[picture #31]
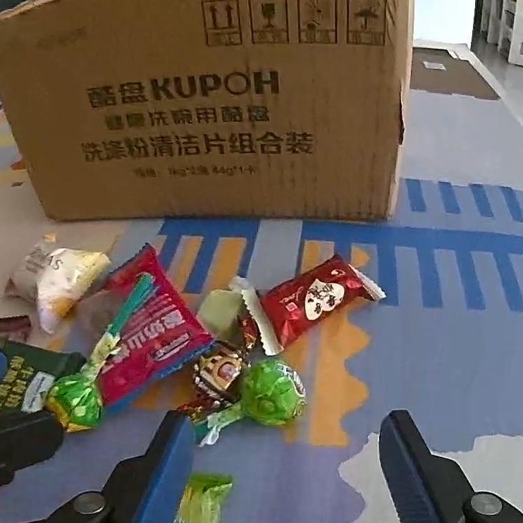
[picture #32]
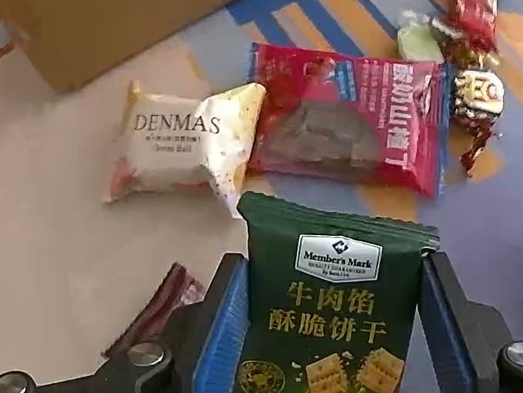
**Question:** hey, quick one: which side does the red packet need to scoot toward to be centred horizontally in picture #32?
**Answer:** left

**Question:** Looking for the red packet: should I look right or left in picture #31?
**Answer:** left

